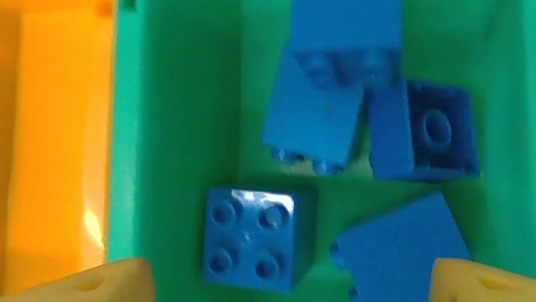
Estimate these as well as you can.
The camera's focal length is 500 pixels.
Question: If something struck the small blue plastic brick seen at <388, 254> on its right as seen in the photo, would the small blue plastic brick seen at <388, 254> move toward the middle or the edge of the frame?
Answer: the middle

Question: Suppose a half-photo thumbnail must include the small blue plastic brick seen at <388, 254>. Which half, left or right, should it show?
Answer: right

